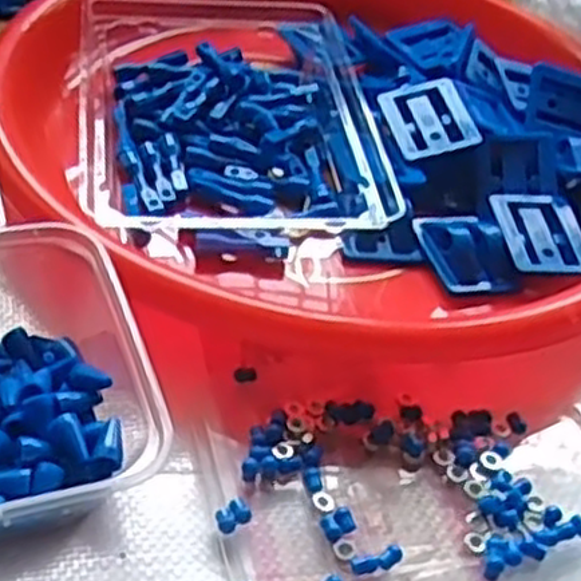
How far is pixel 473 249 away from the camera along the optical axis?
0.38 metres

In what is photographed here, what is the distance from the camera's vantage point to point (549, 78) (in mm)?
457

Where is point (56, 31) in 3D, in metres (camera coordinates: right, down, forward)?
(-0.107, -0.119, 0.424)

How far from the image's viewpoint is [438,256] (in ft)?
1.26

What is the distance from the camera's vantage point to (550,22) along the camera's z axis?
505 millimetres

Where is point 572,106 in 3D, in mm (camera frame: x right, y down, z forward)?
(132, -86, 455)

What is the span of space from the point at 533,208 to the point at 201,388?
0.17m

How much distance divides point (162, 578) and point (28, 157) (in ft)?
0.59

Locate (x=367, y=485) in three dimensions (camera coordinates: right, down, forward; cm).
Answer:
(2.5, 6.5, 30.8)

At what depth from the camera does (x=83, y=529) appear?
0.908 ft

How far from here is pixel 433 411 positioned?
0.33m

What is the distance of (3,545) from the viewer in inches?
10.61

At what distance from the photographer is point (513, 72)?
1.551ft

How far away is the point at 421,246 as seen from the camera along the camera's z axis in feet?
1.28

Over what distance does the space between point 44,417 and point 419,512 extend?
0.12 m

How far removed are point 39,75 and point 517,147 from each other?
8.44 inches

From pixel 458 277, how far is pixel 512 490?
10.7cm

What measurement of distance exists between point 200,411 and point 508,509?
0.346 ft
